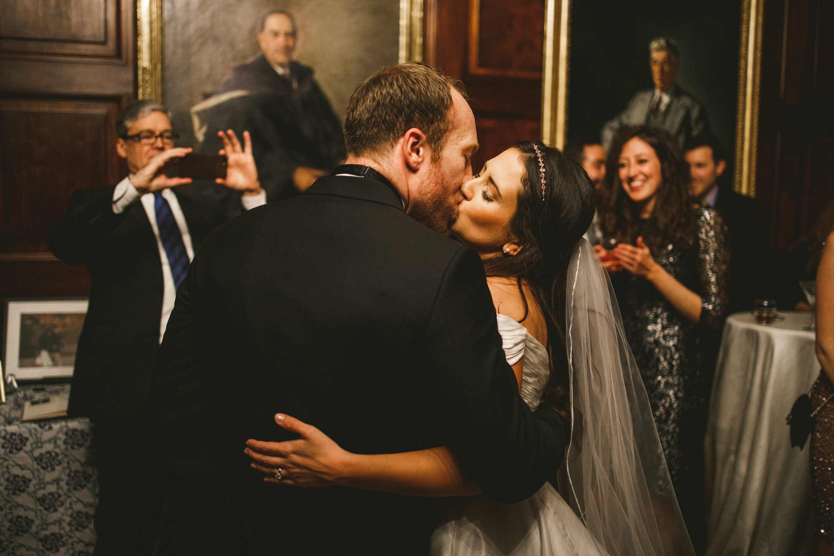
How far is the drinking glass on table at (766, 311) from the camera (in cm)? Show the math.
Endpoints: (764, 298), (764, 324)
Physical size: about 12.6 cm
Size in the image = 324 - 298 = 26 px
Focal length: about 580 px
Distance = focal length * physical size / size in the image = 580 * 12.6 / 26 = 281.1 cm
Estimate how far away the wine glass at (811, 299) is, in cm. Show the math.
Endpoints: (807, 280), (807, 330)
Physical size: about 23.3 cm
Size in the image = 330 - 280 = 50 px
Distance = focal length * physical size / size in the image = 580 * 23.3 / 50 = 270.3 cm
